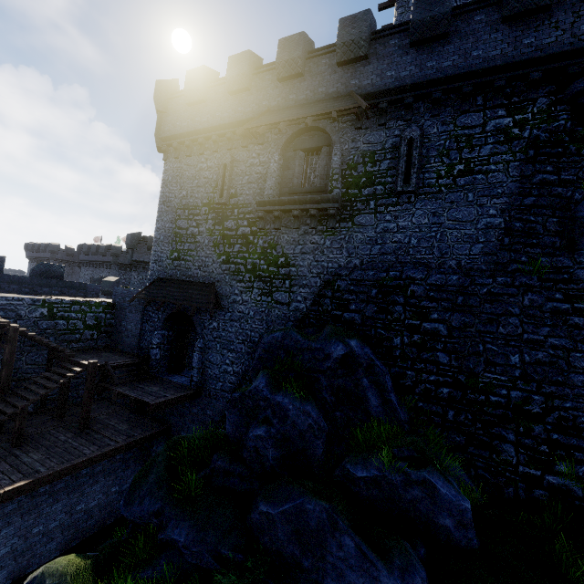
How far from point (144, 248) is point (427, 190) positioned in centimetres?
3340

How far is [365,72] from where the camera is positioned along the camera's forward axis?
12391mm

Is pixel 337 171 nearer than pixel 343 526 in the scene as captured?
No

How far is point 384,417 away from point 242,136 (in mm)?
14623

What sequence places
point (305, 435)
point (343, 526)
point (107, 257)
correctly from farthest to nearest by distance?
point (107, 257)
point (305, 435)
point (343, 526)

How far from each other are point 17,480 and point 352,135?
18338 millimetres

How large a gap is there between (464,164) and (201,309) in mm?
13493

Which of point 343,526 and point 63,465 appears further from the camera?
point 63,465

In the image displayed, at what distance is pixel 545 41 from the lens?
9.71 m

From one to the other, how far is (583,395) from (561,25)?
38.5 ft

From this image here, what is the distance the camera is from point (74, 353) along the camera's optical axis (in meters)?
15.0

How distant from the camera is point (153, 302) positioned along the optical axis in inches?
682

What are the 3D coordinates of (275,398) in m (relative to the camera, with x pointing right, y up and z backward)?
(-0.52, -3.28, -9.02)

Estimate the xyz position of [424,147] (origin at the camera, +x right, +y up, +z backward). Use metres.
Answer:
(5.21, 5.67, -11.45)

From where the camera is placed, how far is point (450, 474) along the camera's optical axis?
7.19m

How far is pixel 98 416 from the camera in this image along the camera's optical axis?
51.5 feet

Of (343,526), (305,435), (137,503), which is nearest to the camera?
(343,526)

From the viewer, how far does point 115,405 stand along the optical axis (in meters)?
17.4

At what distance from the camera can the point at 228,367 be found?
14562 mm

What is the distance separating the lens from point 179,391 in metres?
14.3

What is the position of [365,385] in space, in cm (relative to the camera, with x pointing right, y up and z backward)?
(242, -308, -960)

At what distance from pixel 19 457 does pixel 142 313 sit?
8240mm

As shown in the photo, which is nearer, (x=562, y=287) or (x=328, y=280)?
(x=562, y=287)
